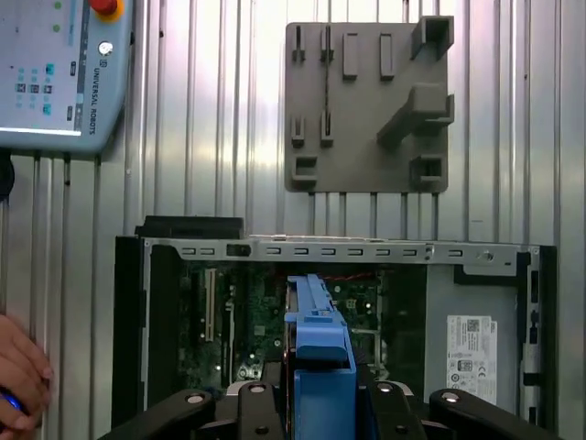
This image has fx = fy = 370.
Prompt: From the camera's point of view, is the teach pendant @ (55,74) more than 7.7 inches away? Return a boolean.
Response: true

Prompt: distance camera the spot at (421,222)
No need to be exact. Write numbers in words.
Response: eighteen inches

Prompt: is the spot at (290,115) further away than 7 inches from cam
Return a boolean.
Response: true

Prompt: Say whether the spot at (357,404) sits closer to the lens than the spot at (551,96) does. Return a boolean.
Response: true

